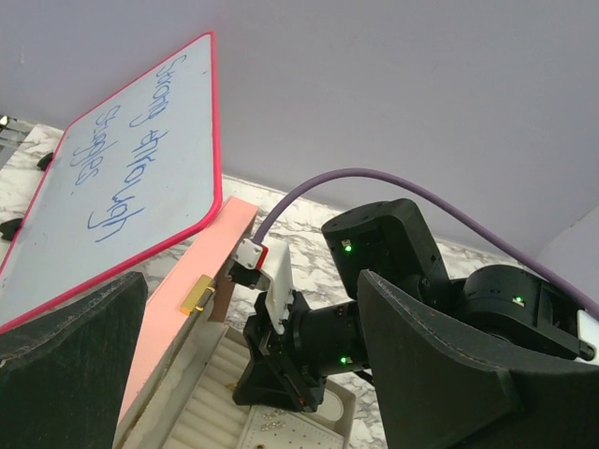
How long is a straight line from the fingertips to the pink-edged whiteboard at (127, 196)? Report lengths in inches.
11.4
